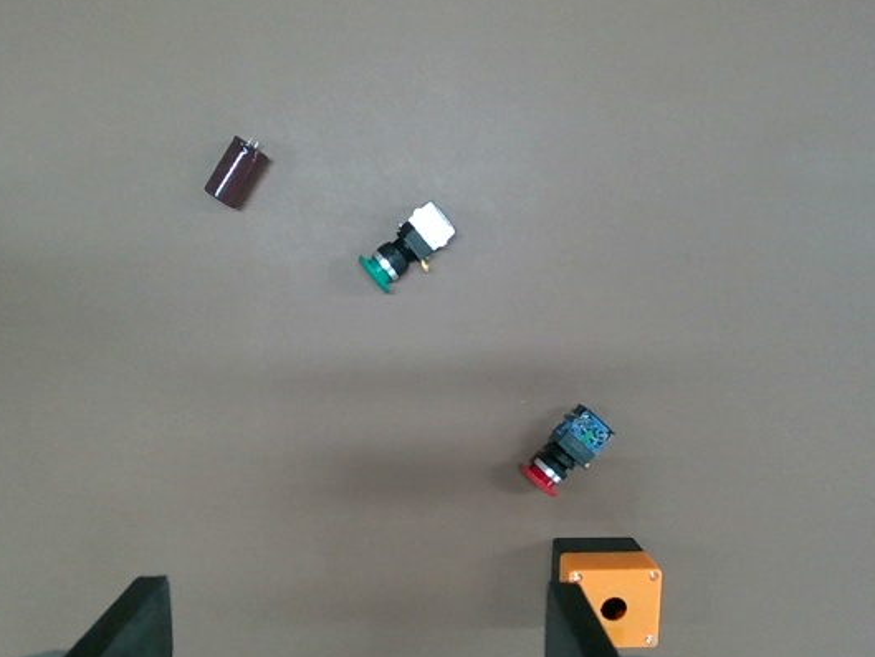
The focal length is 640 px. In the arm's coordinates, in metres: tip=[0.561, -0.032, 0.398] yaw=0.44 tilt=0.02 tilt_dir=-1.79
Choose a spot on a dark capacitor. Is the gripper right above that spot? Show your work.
Dark capacitor: pixel (242, 164)
Where the gripper would land: (393, 371)
Offset right in the image: about -0.118 m
Offset up in the image: about 0.173 m
Image right, in the arm's axes = (cos(yaw), sin(yaw)) = (cos(0.44), sin(0.44)) = (0.905, 0.426)
Image up, in the arm's axes = (-sin(yaw), cos(yaw)) = (-0.426, 0.905)
Move = offset right * image right + offset up * image up = -0.118 * (0.905, 0.426) + 0.173 * (-0.426, 0.905) = (-0.180, 0.106) m
Goal = tip + move = (0.561, -0.032) + (-0.180, 0.106) = (0.381, 0.074) m
Length of the move = sqrt((-0.180)^2 + 0.106^2) = 0.209 m
Lined up (within 0.02 m)? 0.209 >= 0.02, so no
